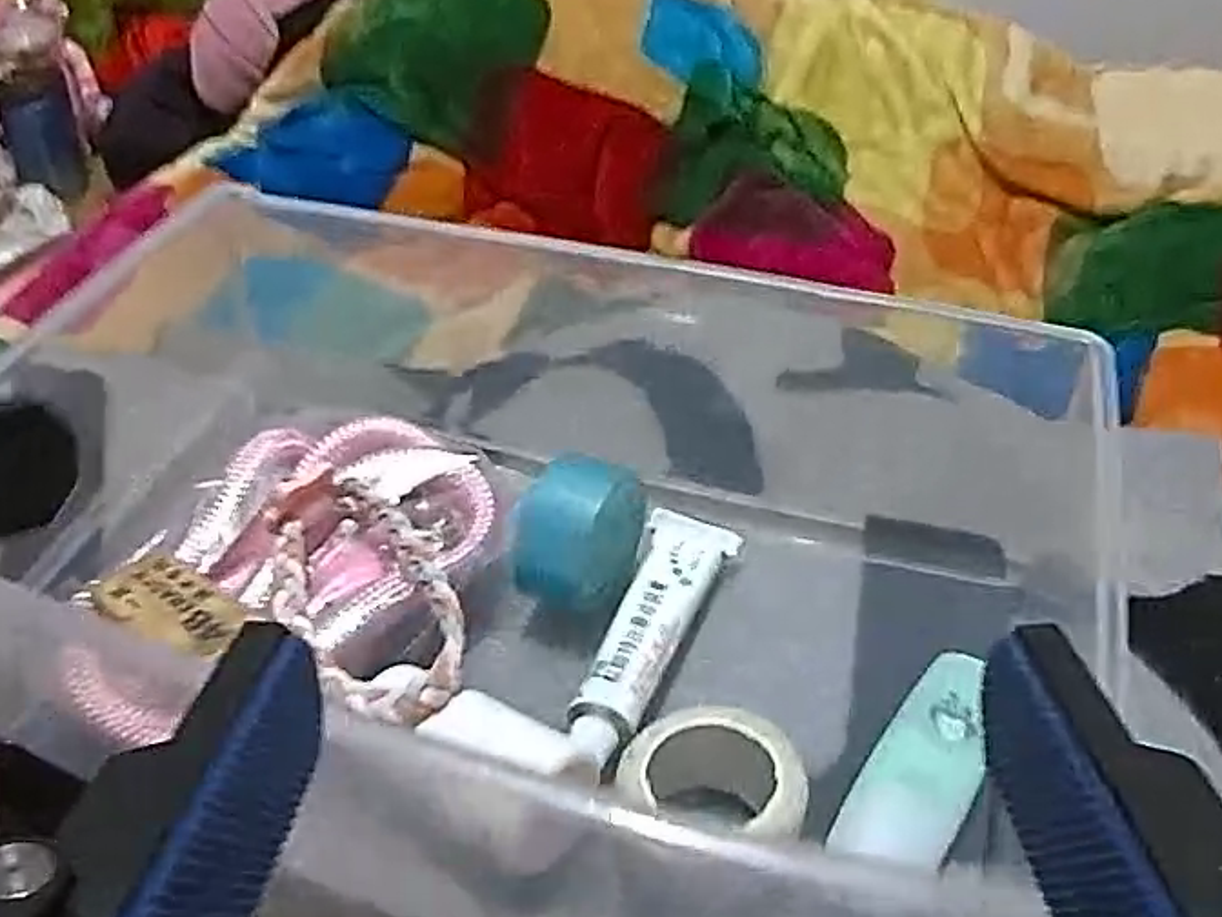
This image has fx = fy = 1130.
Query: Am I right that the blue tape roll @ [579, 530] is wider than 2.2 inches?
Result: No
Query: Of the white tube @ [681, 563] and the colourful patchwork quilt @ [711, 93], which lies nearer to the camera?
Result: the white tube
